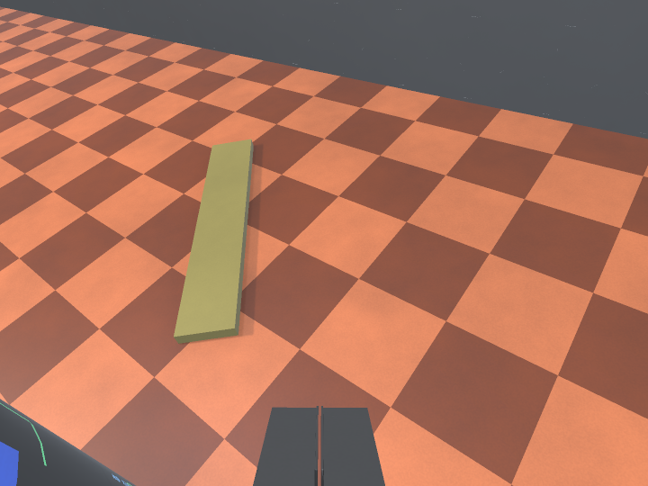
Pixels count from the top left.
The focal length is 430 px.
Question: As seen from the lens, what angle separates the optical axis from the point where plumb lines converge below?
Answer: 45°

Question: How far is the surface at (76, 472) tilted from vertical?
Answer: 0°

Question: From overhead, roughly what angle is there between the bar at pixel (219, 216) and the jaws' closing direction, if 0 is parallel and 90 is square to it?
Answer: 86°

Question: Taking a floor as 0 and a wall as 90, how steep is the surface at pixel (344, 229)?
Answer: 0°

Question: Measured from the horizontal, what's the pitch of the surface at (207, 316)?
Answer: 0°

